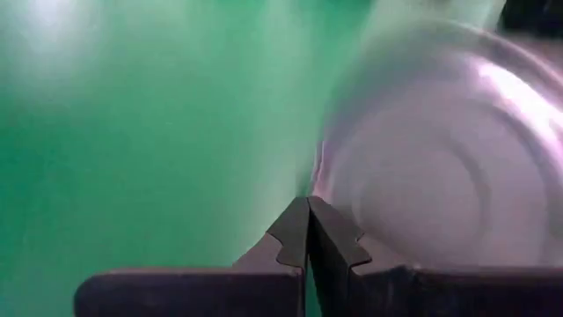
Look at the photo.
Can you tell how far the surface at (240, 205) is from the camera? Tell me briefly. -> The surface at (240, 205) lies at roughly 121 mm from the camera.
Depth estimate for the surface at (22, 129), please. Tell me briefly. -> The camera is separated from the surface at (22, 129) by 119 mm.
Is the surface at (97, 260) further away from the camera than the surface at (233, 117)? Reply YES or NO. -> NO
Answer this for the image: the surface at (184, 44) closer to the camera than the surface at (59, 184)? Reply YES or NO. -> NO
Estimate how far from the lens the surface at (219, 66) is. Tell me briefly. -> The distance from the camera to the surface at (219, 66) is 156 mm.
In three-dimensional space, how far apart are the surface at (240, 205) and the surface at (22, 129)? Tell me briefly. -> The surface at (240, 205) and the surface at (22, 129) sit about 98 mm from each other.
